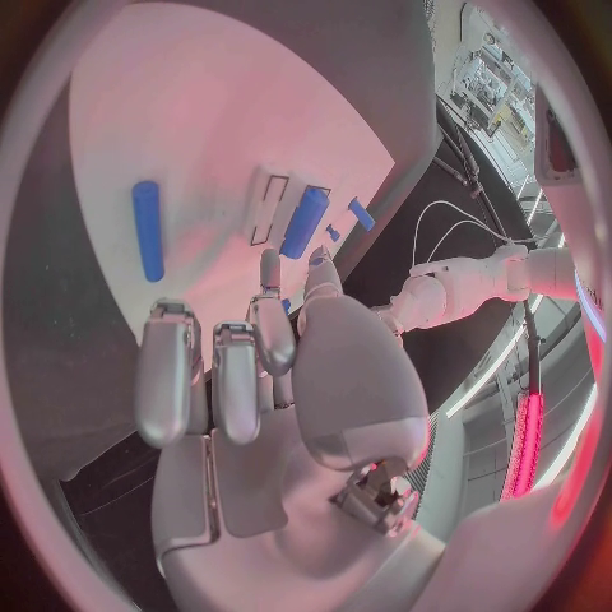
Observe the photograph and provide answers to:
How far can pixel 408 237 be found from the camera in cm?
65.2

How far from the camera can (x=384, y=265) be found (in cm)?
76.3

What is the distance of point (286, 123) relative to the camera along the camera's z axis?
9.4cm

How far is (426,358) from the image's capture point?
2.881 ft

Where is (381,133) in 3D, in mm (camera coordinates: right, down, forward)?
(105, -178, 165)

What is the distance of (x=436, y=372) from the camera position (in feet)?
2.81

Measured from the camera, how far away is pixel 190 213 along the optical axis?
0.311 ft

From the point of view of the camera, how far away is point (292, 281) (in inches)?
12.29

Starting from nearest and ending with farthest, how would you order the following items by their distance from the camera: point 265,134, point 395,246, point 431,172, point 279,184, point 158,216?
1. point 158,216
2. point 265,134
3. point 279,184
4. point 431,172
5. point 395,246

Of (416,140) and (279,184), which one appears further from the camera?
(416,140)

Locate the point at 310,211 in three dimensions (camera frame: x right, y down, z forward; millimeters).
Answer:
(9, -67, 144)

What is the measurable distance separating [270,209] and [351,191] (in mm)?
151

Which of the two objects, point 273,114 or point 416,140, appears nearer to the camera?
point 273,114

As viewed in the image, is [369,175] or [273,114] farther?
[369,175]

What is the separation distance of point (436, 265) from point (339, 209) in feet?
0.78

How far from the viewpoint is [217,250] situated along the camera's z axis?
0.14 meters

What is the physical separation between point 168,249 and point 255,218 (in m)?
0.07

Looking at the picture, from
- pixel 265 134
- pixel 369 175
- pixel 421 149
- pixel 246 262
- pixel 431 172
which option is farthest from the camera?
pixel 431 172

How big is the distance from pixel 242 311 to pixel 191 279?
11.9 cm

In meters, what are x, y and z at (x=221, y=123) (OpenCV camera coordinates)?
(-0.044, -0.081, 0.069)

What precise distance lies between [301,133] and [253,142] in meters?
0.04

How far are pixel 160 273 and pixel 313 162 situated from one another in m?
0.14

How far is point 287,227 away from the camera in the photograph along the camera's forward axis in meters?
0.16
